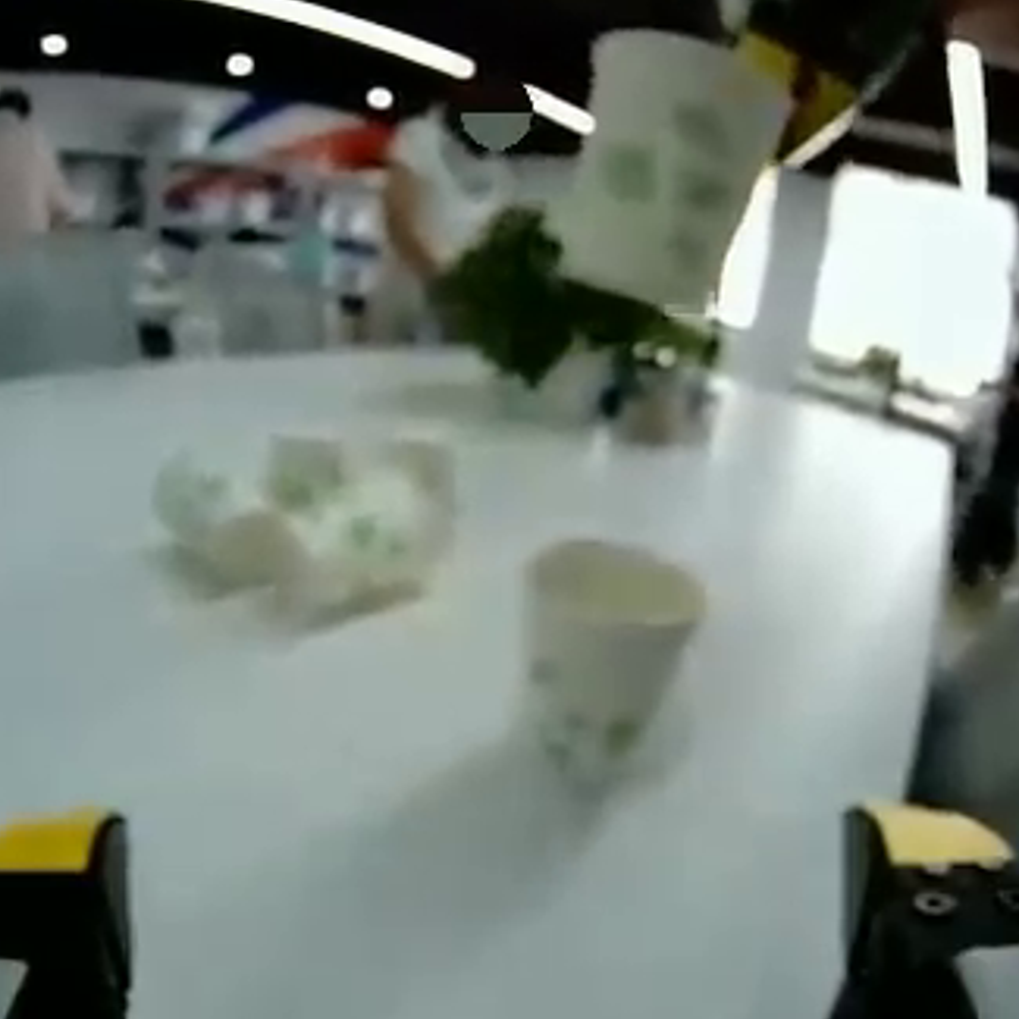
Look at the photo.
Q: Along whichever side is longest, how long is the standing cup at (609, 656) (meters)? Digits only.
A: 0.094
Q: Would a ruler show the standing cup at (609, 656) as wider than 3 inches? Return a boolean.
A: False
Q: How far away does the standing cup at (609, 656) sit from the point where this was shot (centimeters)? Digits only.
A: 23.1
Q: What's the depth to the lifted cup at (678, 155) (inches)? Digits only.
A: 6.4
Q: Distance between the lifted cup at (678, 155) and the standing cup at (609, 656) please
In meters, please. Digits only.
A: 0.167
